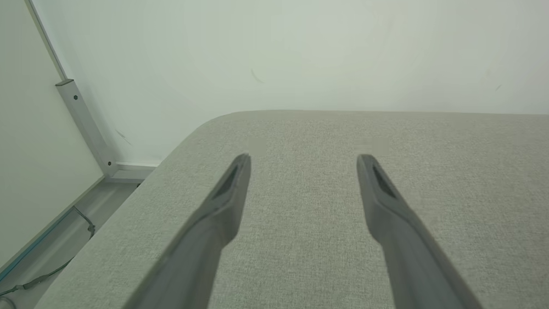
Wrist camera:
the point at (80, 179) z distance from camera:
780 millimetres
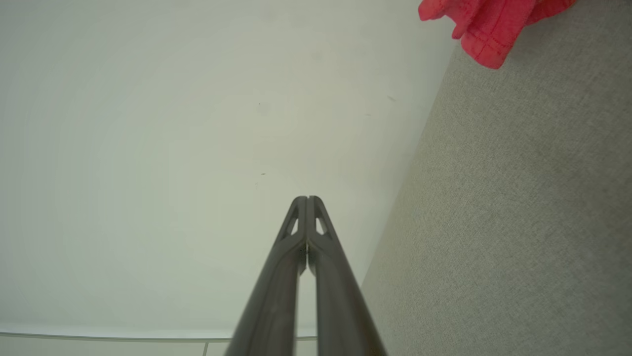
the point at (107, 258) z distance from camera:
674 millimetres
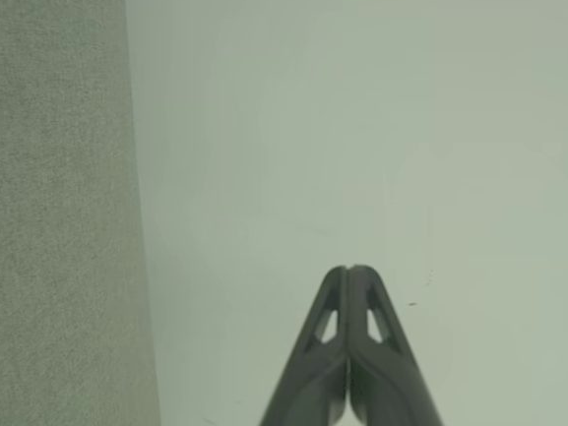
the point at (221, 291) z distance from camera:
562 millimetres
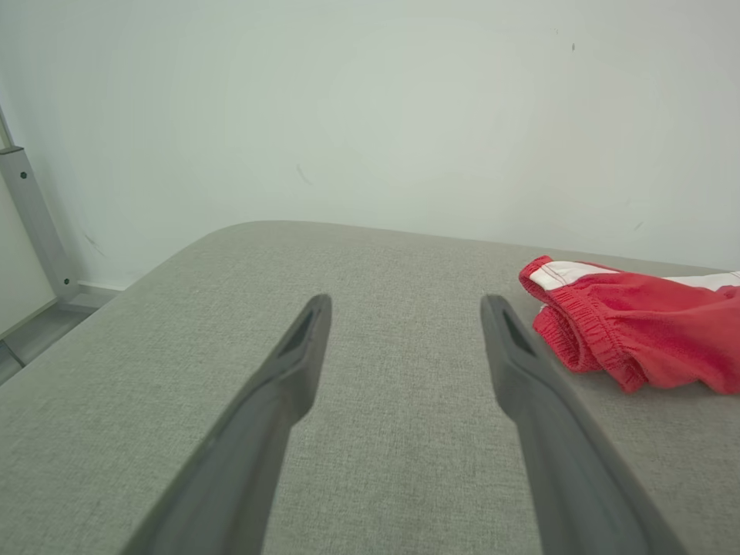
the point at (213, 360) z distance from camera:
270 millimetres
